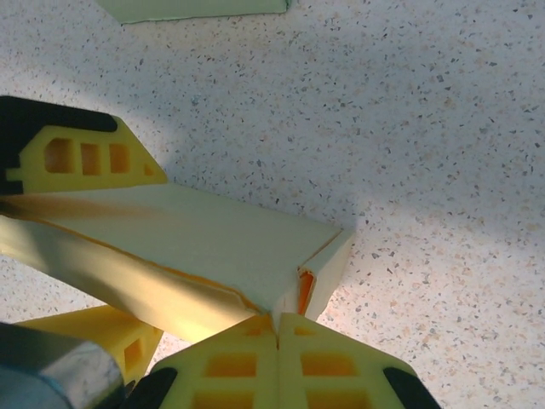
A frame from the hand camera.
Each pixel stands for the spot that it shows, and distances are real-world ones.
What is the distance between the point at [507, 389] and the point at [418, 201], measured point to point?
About 111 millimeters, straight-line.

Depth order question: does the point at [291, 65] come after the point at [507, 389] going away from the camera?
Yes.

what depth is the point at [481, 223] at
Estimated at 187 millimeters.

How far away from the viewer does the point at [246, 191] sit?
The depth is 233 millimeters.

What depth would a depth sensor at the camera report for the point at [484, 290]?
It's 184 millimeters away.

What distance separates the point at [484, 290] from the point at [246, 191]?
Approximately 156 millimeters.

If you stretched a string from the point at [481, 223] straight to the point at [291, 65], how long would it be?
About 156 millimeters.

